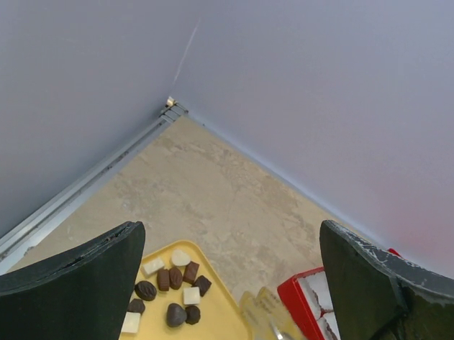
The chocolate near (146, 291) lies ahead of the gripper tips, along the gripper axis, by 11 centimeters.
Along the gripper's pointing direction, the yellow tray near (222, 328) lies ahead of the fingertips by 7 centimeters.
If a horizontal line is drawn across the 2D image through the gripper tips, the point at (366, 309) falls below it.
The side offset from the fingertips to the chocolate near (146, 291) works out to 15 centimeters left.
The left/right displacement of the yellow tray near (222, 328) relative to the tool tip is 3 centimeters left.
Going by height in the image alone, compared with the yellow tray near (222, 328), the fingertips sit higher.
